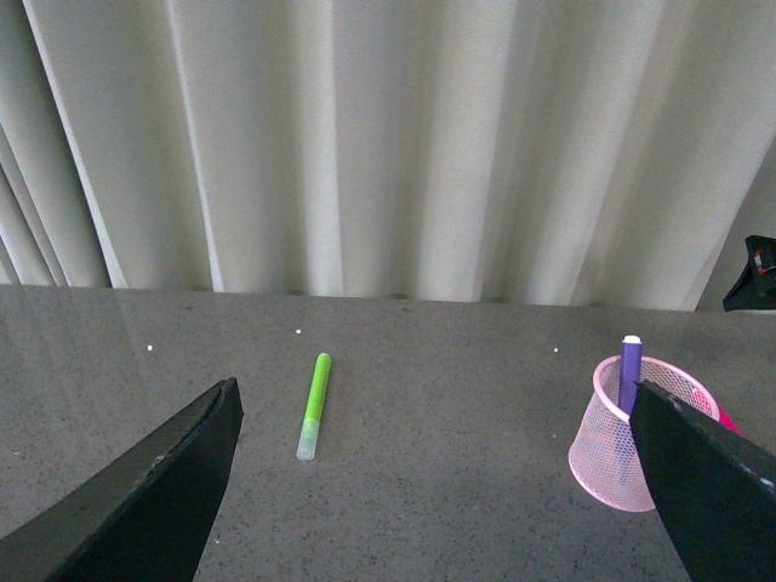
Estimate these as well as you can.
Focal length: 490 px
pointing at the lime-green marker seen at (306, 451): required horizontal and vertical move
You point straight at the lime-green marker seen at (306, 451) after moving 80 millimetres left and 259 millimetres down.
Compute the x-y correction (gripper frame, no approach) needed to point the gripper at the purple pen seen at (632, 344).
The in-plane displacement from the gripper axis to the purple pen seen at (632, 344) amounts to 195 millimetres right and 165 millimetres down.
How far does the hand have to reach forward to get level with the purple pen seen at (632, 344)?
The forward offset of the purple pen seen at (632, 344) from the gripper's fingertips along the approach axis is 249 millimetres.
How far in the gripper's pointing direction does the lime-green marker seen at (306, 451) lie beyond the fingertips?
To be level with the lime-green marker seen at (306, 451), the gripper must still advance 222 millimetres.
